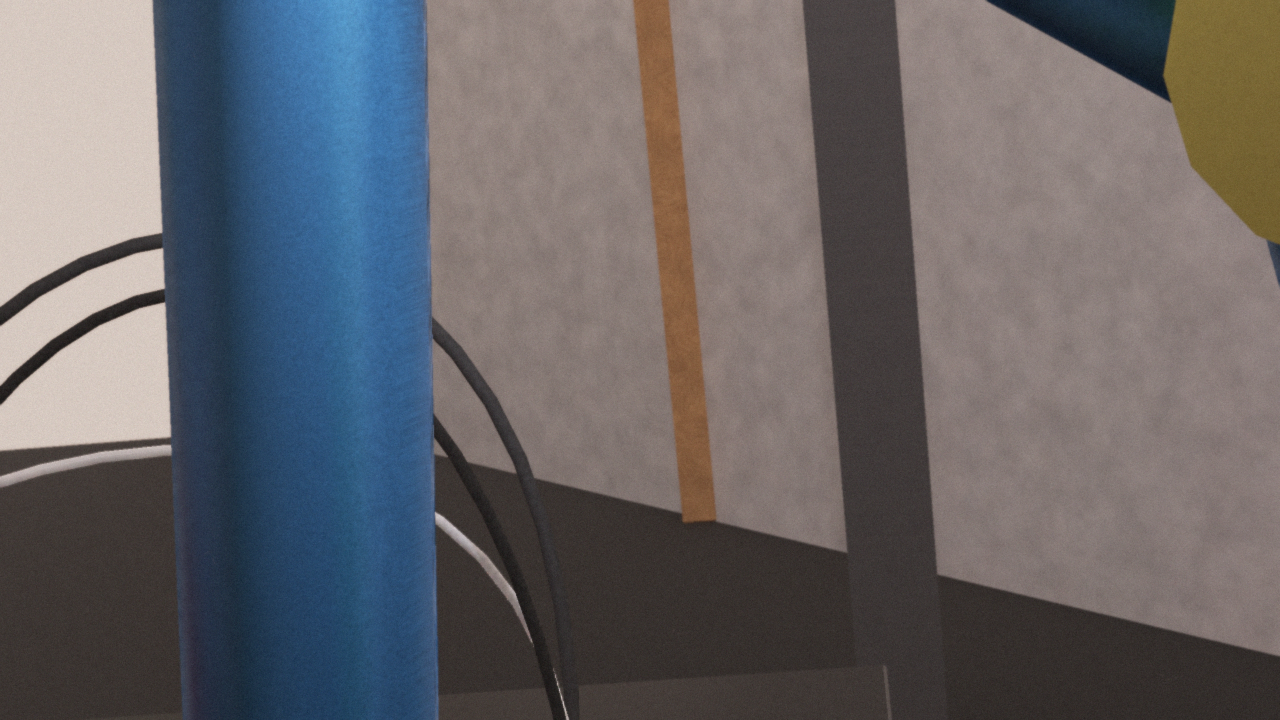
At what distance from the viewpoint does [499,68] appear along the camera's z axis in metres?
4.569

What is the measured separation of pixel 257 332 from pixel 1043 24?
244 mm

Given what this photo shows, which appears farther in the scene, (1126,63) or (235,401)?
(235,401)

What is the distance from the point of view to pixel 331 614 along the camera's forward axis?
704 millimetres

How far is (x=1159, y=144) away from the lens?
329.4 cm

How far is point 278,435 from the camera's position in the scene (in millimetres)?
689

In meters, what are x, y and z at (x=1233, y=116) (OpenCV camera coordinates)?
(0.149, -0.061, 0.579)

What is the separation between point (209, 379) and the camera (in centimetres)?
69.3

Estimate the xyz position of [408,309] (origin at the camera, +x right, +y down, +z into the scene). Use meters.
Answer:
(-0.070, -0.015, 0.703)

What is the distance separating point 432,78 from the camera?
187.76 inches

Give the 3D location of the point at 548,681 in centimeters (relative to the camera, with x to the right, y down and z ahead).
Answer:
(-4.2, 14.7, 106.0)

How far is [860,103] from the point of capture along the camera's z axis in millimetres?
2781

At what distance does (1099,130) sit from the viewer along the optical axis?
337.7cm

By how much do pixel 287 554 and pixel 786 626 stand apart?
9.820 ft

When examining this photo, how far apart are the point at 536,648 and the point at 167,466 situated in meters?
4.262

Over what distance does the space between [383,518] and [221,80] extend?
0.463 ft

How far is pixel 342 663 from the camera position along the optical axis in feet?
2.323

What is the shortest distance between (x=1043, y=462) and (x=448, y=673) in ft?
3.215

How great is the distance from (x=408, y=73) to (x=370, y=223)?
4.6 centimetres

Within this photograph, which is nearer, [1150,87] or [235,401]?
[1150,87]

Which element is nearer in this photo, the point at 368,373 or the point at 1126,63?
the point at 1126,63
